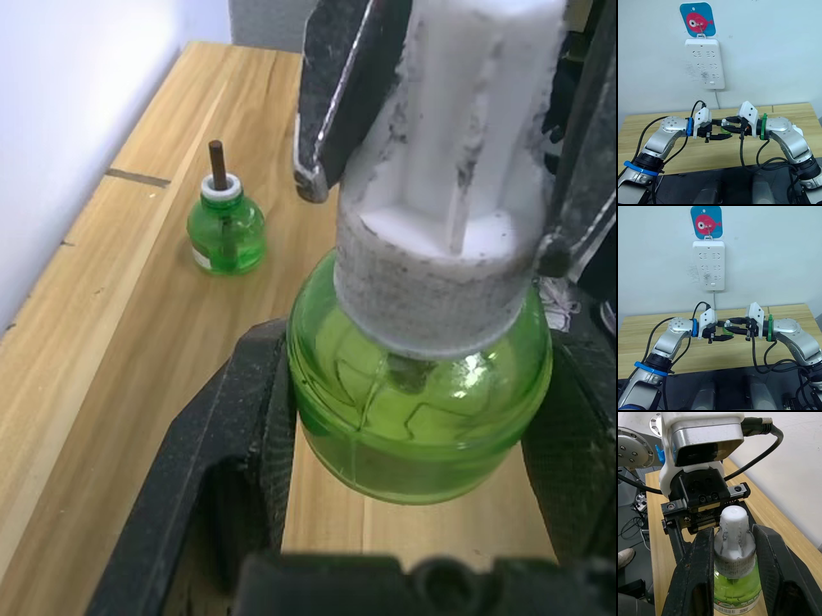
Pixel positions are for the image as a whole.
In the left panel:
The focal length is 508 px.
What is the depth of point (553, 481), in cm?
7.6
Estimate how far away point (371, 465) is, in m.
0.08
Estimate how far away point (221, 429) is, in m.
0.07
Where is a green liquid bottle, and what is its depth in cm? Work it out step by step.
Pixel: (418, 411)
Opposite edges: (289, 362), (536, 409)
Apparent span = √((536 - 289)² + (409 - 362)²) = 251 px
True span ≈ 3.8 cm
Distance = focal length · true span / apparent span = 508 · 3.8 / 251 = 7.7 cm
